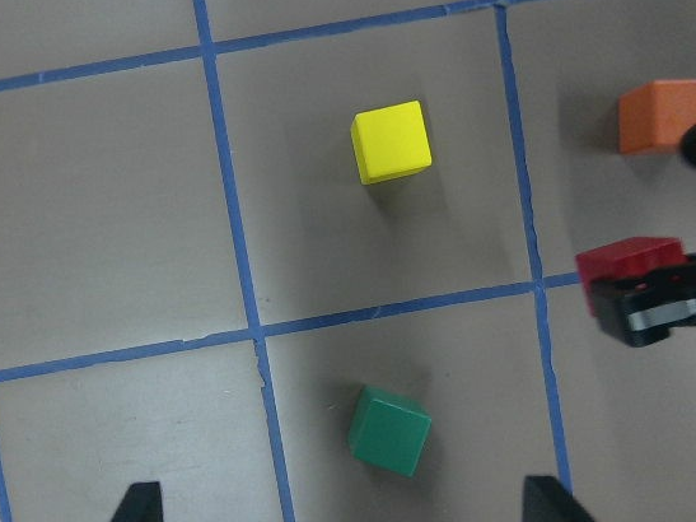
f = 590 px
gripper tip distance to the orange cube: 42.9cm
